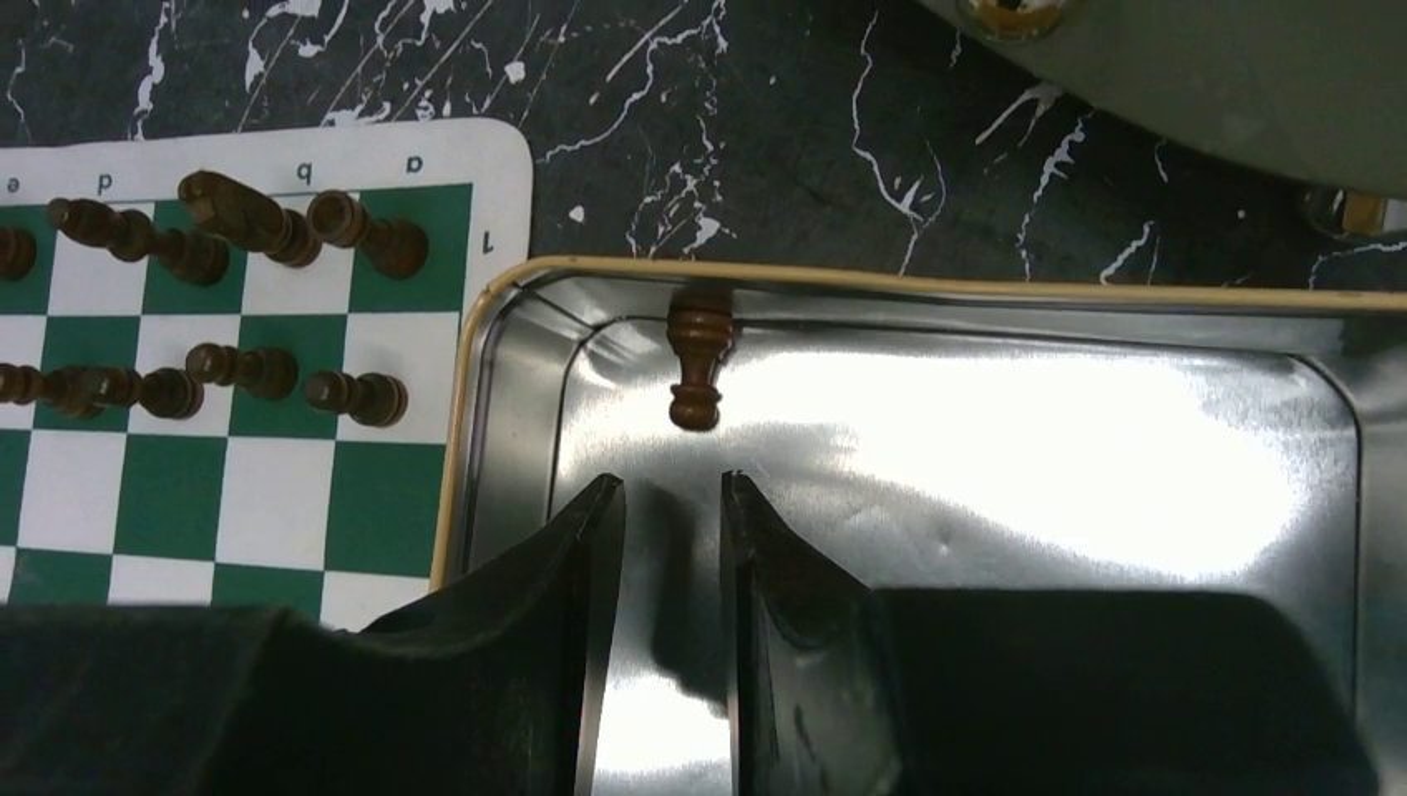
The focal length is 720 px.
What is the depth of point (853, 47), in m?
0.19
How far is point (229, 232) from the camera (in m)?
0.19
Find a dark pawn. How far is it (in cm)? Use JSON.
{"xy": [261, 368], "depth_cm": 20.1}
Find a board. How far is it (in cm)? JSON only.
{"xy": [261, 501], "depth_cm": 20.8}
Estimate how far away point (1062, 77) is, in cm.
14.9
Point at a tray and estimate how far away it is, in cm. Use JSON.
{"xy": [1100, 438], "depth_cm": 16.3}
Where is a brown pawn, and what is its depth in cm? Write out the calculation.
Pixel: (389, 239)
Opposite edges: (310, 204), (424, 261)
Size in pixels = sqrt((424 - 310)^2 + (261 - 204)^2) = 127 px
True size ≈ 3.2 cm
Depth = focal length * true size / size in pixels = 720 * 3.2 / 127 = 18.1 cm
